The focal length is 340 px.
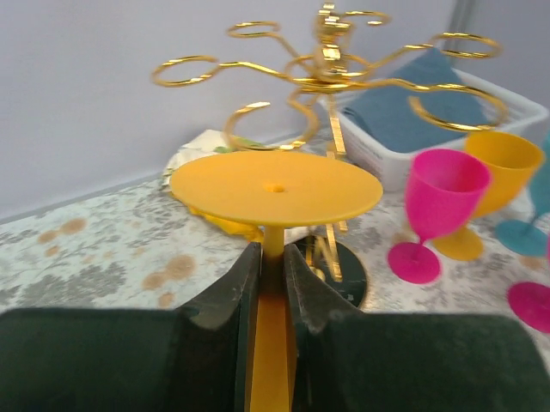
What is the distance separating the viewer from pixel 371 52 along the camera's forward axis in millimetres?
741

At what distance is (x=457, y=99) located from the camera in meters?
0.647

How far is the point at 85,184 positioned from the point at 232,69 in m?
0.351

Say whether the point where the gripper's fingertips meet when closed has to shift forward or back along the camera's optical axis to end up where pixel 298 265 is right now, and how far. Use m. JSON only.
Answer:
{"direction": "back", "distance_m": 0.033}

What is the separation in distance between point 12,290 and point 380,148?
56.8 cm

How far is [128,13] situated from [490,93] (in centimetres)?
67.0

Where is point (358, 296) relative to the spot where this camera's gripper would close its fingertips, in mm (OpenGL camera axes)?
(106, -89, -268)

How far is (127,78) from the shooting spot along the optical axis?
547mm

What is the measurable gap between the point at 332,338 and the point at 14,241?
2.143 ft

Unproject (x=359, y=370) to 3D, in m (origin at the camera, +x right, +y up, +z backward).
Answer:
(0.008, -0.015, -0.032)

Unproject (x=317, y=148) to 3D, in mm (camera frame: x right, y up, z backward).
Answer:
(85, 130, -703)

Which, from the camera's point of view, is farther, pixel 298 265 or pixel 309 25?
pixel 309 25

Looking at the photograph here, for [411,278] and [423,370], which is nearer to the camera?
[423,370]

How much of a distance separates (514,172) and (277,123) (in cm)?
48.2

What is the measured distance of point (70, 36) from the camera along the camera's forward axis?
0.479 metres

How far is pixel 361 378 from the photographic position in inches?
1.23

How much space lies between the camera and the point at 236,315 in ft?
0.241

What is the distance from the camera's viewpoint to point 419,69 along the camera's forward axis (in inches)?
25.92

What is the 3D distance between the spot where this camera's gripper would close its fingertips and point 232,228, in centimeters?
37.1

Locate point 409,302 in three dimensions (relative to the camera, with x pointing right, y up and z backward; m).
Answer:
(0.171, -0.119, -0.429)

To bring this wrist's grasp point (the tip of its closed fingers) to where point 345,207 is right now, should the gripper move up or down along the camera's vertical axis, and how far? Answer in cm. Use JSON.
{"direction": "up", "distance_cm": 2.0}

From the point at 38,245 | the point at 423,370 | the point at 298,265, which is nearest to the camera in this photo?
the point at 423,370

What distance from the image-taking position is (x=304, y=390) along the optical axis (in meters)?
0.064

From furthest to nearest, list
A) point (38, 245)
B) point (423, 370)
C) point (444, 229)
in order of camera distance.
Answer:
point (38, 245) > point (444, 229) > point (423, 370)

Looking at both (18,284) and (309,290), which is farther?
(18,284)

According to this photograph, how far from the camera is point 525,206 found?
554 mm
